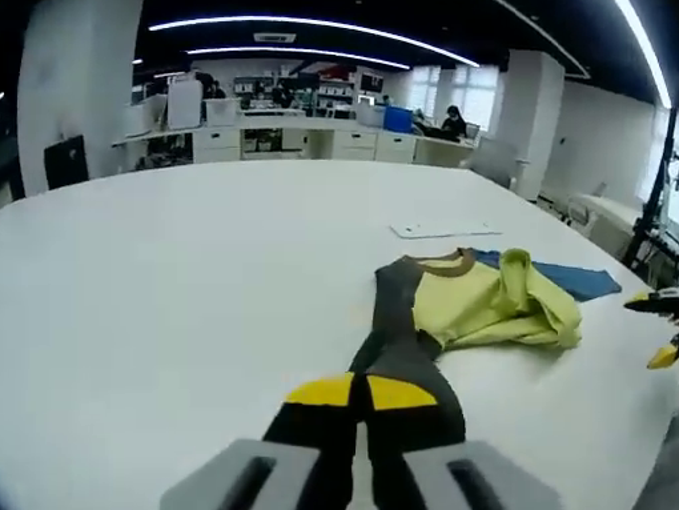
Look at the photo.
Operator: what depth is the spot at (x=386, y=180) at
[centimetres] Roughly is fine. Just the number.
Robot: 84
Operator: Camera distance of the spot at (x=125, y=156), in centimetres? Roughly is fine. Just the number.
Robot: 173
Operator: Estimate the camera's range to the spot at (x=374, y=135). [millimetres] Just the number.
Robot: 2293
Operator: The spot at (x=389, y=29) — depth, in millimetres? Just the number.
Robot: 3712
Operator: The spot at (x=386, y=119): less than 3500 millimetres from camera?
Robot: yes
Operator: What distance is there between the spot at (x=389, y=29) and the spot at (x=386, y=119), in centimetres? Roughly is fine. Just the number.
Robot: 297
